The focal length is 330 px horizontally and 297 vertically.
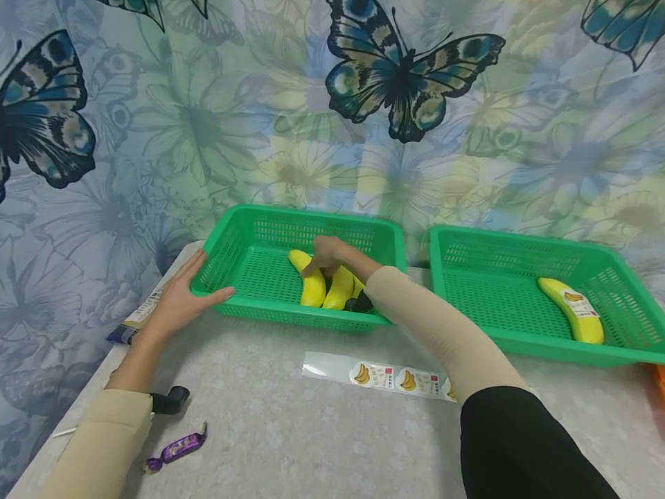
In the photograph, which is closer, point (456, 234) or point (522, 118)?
point (522, 118)

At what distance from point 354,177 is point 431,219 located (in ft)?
0.578

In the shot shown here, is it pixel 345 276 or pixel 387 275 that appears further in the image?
pixel 345 276

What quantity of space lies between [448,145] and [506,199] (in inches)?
6.43

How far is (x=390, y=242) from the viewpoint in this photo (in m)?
0.634

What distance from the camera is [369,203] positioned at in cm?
64.2

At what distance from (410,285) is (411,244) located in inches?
10.14

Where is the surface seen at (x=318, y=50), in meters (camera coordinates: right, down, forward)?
(-0.019, -0.297, 0.443)

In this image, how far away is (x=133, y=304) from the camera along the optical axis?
21.97 inches

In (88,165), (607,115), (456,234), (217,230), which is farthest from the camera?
(456,234)

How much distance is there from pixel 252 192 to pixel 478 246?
46.8 cm

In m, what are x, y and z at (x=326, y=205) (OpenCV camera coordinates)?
(-0.013, -0.098, 0.656)

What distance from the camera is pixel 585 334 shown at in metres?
0.571

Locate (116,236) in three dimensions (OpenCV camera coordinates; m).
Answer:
(-0.321, -0.021, 0.481)

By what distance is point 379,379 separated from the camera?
518mm

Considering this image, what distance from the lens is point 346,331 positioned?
1.872 ft

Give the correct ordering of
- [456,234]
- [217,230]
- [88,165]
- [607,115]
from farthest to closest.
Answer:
[456,234]
[217,230]
[607,115]
[88,165]

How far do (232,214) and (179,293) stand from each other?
22.1 cm

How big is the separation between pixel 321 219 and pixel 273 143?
18.7 cm

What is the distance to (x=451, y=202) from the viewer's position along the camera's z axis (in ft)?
2.041

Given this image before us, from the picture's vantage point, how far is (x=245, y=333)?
1.839 ft

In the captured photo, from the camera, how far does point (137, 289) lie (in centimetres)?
55.7

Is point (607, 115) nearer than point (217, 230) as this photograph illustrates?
Yes
